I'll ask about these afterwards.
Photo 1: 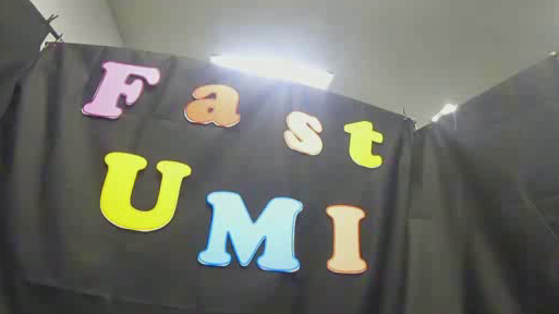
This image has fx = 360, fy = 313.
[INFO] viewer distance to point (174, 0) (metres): 2.88
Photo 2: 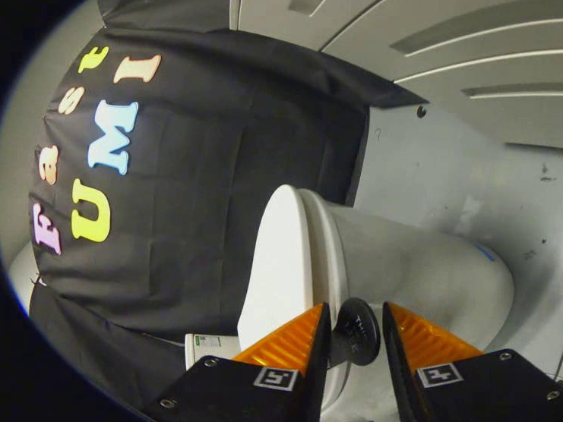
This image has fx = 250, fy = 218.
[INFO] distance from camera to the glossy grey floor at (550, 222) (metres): 0.25
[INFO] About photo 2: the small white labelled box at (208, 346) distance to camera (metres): 0.49
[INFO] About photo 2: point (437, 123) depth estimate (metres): 0.55
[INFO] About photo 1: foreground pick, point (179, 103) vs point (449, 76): point (179, 103)
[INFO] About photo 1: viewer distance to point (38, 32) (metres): 1.34
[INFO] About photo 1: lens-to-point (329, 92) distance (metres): 1.79
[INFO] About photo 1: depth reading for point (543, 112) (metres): 1.06
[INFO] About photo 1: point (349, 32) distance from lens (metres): 2.95
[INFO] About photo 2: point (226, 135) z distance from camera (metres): 1.05
